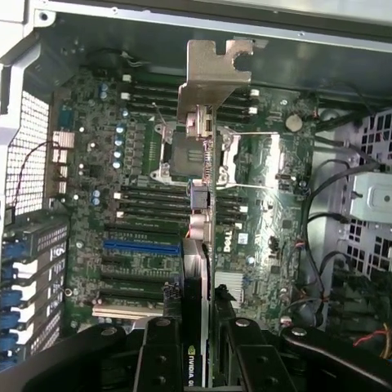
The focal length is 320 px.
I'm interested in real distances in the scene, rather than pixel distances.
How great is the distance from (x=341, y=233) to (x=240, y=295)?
15.4 centimetres

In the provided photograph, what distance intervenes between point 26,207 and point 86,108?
13.9 centimetres

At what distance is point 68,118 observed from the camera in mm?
367

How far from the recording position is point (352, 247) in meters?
0.405

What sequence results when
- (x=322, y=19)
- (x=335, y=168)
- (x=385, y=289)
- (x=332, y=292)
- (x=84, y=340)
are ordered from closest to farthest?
(x=84, y=340) < (x=322, y=19) < (x=385, y=289) < (x=332, y=292) < (x=335, y=168)

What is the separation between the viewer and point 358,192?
32.1cm

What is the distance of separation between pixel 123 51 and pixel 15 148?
0.473ft

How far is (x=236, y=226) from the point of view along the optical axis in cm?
37.7

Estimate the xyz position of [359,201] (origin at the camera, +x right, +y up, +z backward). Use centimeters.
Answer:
(16.1, -0.6, -32.2)

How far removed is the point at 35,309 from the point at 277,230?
28.2 cm

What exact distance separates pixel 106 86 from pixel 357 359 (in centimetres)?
36.0

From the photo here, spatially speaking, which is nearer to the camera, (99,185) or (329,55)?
(329,55)

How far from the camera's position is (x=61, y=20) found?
0.239 metres

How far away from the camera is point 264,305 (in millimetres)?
405

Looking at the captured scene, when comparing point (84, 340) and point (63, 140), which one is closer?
point (84, 340)

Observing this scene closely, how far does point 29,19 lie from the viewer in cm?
22.5

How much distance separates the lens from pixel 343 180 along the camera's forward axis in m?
0.410

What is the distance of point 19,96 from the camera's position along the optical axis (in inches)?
9.46

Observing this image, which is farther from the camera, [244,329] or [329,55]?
[329,55]

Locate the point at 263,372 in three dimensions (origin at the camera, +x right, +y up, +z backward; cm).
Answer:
(1.6, -4.3, -7.7)

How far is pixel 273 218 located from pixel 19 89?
0.987 feet

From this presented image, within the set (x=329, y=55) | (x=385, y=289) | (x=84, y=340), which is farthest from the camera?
(x=385, y=289)

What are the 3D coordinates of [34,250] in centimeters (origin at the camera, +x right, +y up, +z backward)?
(-14.5, -4.9, -28.2)
